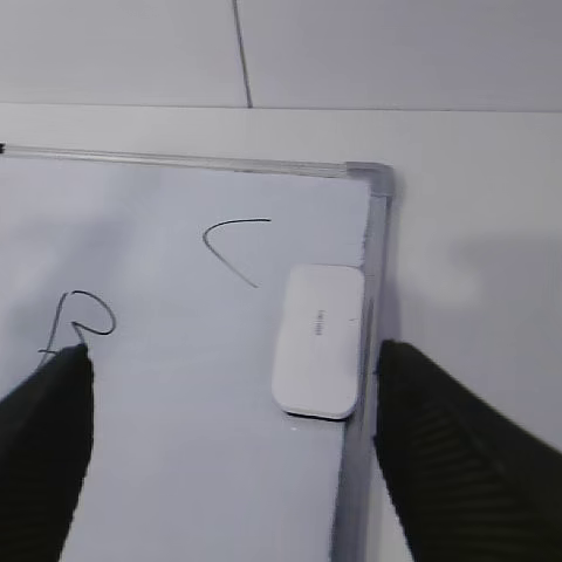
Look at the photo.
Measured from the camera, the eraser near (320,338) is 43.1 centimetres away.
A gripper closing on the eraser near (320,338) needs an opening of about 6.2 centimetres.
